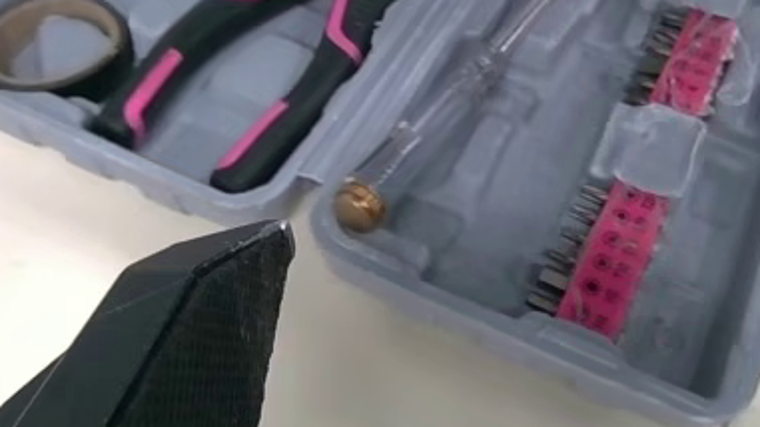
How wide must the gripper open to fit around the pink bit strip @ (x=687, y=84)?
1.6 cm or so.
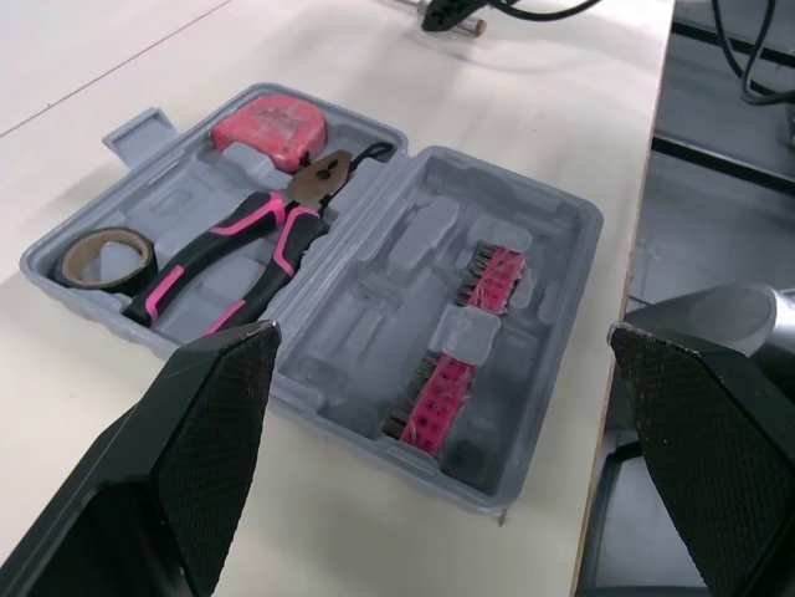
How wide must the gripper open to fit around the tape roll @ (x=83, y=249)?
4.4 cm or so.
